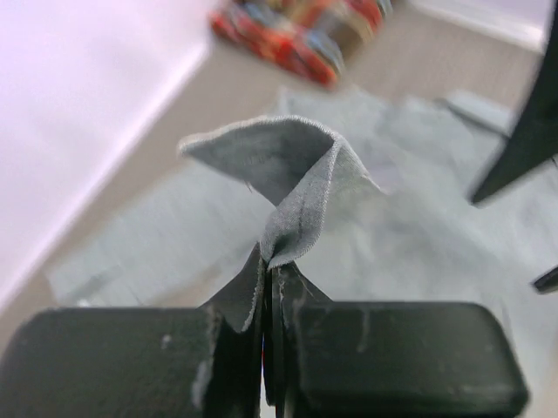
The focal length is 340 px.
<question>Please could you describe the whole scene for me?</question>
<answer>In the foreground, a black two-jawed gripper holds up a bunched piece of grey fabric. Behind it, pale grey-blue fabric is spread over a beige-brown surface, with a folded red plaid item near the top. A pale, slightly pinkish area fills the upper left, and dark pointed parts reach in from the right.</answer>
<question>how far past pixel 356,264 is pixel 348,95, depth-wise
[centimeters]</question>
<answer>8.2</answer>
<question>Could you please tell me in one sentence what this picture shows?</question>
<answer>A black gripper is pinching a piece of grey fabric, with more pale fabric and a folded plaid item blurred behind it.</answer>
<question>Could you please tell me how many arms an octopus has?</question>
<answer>An octopus has eight arms.</answer>
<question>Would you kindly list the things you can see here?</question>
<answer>A black gripper, grey fabric, pale spread-out fabric, a folded plaid item, and dark pointed parts at the right edge.</answer>
